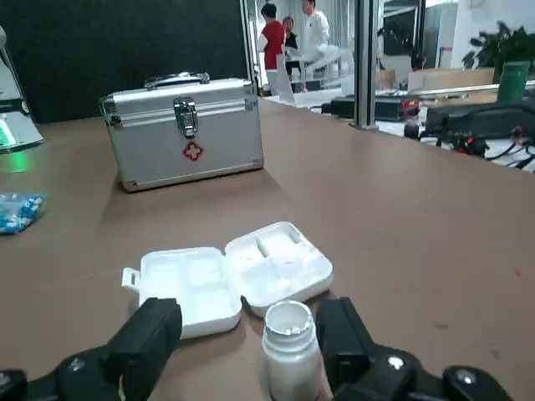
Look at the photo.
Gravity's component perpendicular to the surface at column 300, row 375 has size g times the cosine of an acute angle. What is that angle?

88°.

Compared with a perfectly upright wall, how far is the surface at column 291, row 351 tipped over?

17°.

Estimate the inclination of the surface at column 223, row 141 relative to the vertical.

1°.

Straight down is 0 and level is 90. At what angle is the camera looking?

67°.

